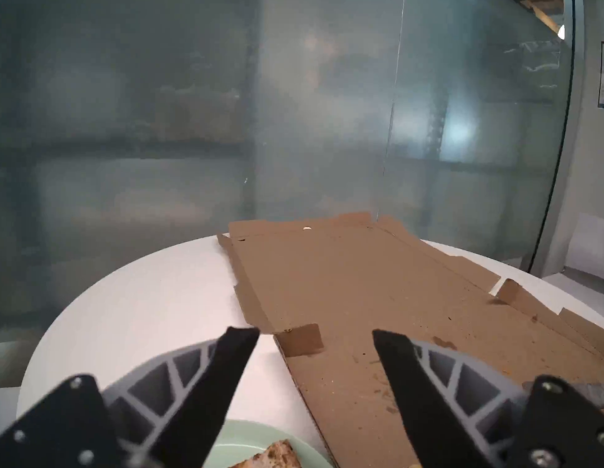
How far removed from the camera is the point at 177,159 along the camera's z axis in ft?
2.557

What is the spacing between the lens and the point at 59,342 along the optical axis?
32.6cm

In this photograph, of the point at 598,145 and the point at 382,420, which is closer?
the point at 382,420

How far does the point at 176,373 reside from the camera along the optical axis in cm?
7.8

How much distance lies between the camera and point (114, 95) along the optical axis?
673 millimetres

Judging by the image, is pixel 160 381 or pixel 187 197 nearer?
pixel 160 381

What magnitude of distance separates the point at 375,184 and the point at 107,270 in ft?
2.856

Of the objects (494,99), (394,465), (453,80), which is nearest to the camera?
(394,465)

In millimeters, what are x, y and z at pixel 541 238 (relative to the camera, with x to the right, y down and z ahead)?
(1496, 11, 1689)

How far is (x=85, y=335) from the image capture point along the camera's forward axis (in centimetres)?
34.6

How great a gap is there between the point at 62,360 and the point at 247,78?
0.745 meters

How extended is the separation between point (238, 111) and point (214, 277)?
0.486 m

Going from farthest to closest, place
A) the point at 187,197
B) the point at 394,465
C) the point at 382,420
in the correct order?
the point at 187,197 → the point at 382,420 → the point at 394,465

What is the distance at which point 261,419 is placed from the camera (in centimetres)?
25.5

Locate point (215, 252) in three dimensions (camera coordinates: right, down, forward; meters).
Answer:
(-0.183, 0.037, 0.639)

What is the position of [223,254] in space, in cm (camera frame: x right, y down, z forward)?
(-16.5, 4.2, 63.4)

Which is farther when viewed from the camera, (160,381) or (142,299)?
(142,299)

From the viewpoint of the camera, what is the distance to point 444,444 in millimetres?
62

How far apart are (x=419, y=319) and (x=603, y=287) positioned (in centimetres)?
174.3

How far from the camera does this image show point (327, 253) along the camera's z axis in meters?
0.658

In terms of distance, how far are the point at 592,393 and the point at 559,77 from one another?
6.034 feet

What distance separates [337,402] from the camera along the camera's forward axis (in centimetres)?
27.3

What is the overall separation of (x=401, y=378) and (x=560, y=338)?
470 millimetres
